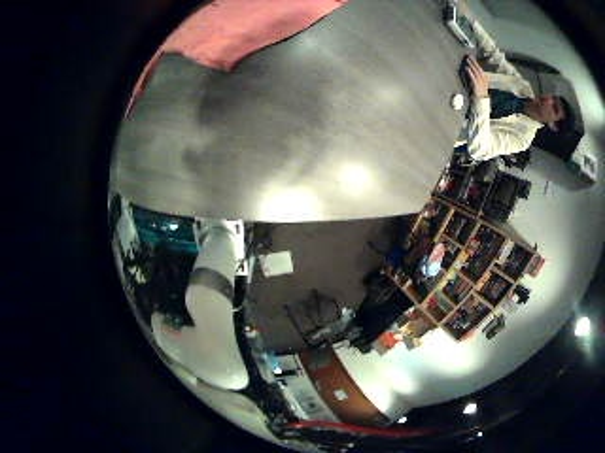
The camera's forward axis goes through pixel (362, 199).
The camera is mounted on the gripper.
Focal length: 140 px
- distance camera to pixel (388, 299) (mm): 1956
- d(pixel (388, 299), pixel (265, 208)) (mm): 2418
- pixel (265, 208) z distance from camera (mm): 217
